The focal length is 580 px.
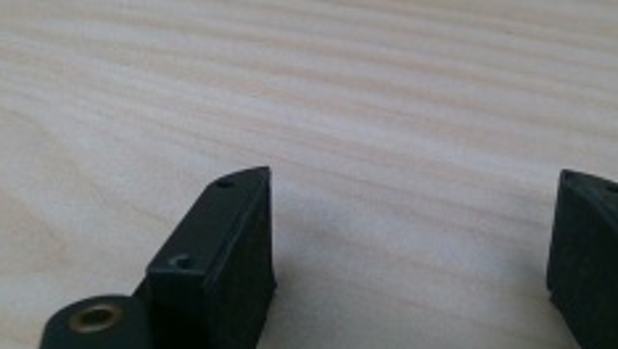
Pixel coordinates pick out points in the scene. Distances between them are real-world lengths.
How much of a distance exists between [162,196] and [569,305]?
3.17 inches

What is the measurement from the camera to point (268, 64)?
0.14 meters

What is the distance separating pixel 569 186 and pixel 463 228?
3.1 centimetres

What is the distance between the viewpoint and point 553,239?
0.314ft

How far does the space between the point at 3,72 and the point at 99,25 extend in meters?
0.03

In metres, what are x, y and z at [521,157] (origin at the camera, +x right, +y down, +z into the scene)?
(0.046, -0.004, 0.120)

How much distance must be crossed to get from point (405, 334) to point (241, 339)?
3.7 centimetres

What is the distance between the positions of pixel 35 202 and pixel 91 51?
4.2 centimetres

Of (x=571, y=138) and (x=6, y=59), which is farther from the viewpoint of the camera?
(x=6, y=59)

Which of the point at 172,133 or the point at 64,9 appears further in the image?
the point at 64,9

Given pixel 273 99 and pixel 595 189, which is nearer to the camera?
pixel 595 189

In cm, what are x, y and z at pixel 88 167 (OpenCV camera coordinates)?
(-4.7, -0.1, 12.6)

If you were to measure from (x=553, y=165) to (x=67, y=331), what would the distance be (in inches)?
3.81

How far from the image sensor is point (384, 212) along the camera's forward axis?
0.12 m

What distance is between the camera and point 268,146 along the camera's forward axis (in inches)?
4.94

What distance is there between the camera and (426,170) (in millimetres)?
120

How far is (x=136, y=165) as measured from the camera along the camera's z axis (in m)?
0.12

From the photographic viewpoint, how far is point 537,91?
129 millimetres

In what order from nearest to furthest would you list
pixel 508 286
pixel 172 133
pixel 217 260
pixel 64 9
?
pixel 217 260, pixel 508 286, pixel 172 133, pixel 64 9

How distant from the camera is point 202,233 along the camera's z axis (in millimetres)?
74

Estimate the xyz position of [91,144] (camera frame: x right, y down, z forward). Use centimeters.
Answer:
(-4.7, -0.7, 12.9)

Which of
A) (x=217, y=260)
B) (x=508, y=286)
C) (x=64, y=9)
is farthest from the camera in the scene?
(x=64, y=9)

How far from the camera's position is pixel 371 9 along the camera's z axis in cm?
14.5
